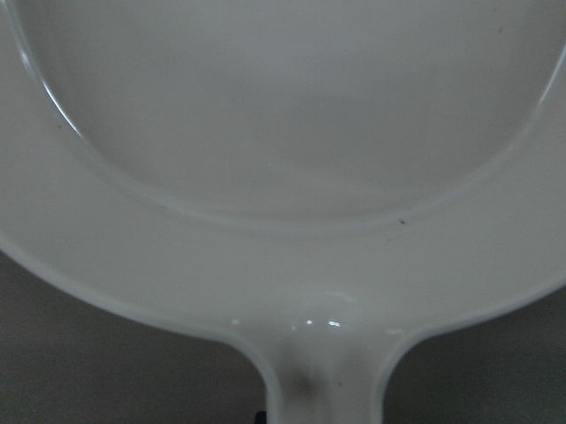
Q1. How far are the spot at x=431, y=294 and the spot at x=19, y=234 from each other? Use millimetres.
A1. 185 mm

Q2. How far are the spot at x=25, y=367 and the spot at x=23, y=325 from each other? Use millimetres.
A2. 25 mm

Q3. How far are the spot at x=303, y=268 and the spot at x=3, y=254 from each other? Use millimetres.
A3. 165 mm

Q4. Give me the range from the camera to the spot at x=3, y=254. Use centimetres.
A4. 22 cm

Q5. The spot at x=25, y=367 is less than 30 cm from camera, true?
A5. Yes

